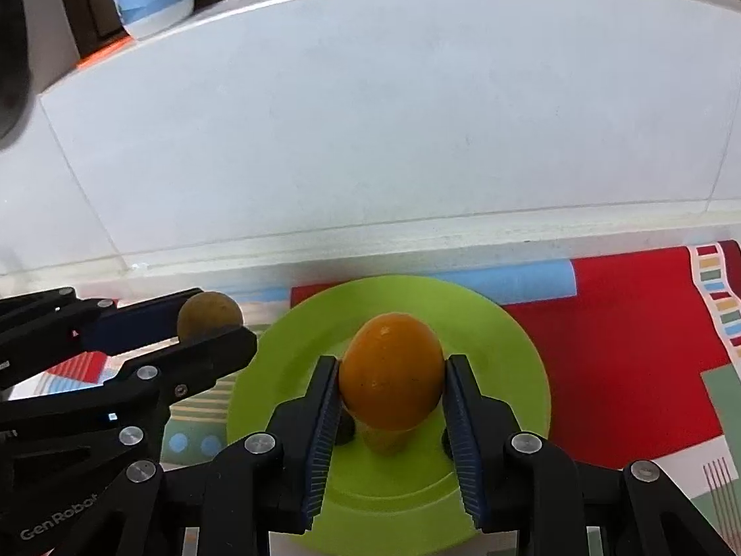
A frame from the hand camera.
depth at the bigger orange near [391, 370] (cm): 11
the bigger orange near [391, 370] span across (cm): 3
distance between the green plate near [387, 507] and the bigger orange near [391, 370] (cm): 16
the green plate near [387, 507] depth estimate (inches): 8
